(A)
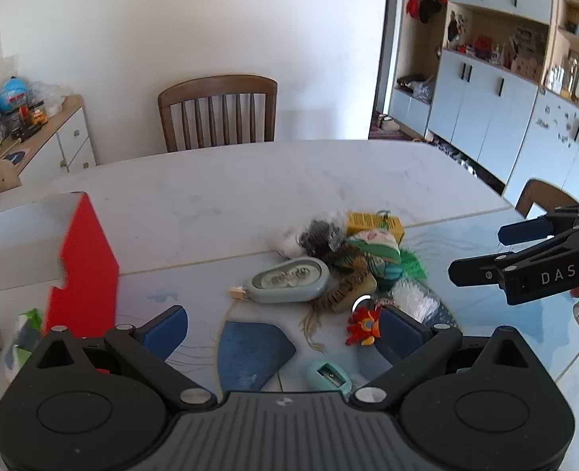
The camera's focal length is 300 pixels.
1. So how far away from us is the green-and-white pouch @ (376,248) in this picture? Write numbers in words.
thirty centimetres
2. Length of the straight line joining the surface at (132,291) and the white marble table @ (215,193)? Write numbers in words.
twenty centimetres
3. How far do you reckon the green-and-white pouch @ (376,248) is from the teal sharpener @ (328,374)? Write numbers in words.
fourteen centimetres
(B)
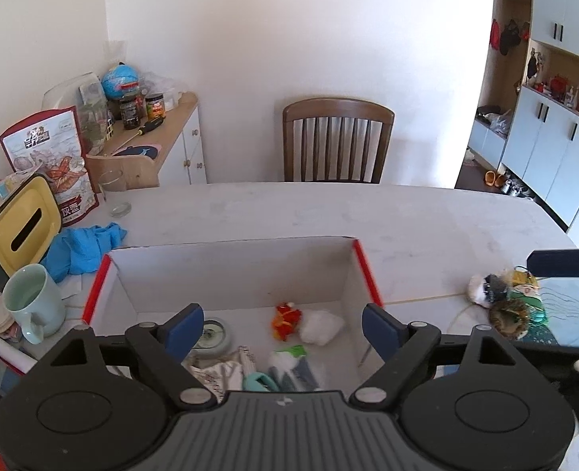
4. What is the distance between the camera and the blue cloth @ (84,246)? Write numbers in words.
thirty-nine centimetres
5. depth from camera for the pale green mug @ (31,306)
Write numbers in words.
twenty-six centimetres
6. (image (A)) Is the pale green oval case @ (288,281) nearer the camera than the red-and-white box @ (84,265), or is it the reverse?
the red-and-white box
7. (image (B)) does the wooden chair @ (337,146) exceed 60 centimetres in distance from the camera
yes
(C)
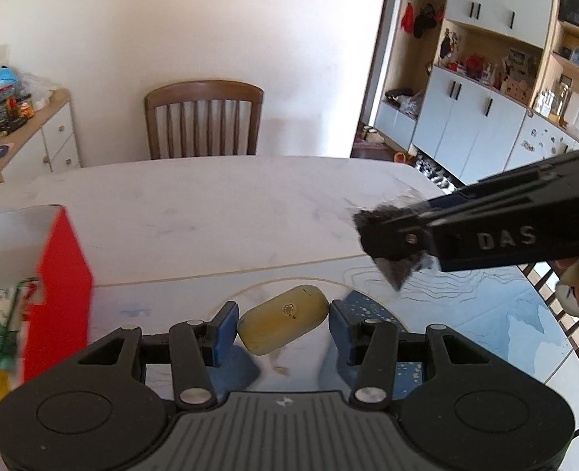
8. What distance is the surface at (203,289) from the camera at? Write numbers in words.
thirty-three centimetres
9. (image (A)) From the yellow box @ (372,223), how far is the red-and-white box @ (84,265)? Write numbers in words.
thirty-one centimetres
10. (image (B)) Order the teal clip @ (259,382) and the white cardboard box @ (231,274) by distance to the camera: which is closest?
the teal clip
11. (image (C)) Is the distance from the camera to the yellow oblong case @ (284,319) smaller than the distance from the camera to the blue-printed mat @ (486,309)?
yes
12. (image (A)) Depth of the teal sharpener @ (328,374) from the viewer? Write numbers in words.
twenty-three centimetres
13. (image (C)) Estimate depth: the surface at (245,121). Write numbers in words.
one hundred fourteen centimetres
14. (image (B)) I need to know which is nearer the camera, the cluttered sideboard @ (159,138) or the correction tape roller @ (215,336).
the correction tape roller
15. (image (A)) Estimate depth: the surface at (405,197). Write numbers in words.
forty-six centimetres
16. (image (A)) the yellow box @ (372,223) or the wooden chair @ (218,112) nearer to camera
the yellow box
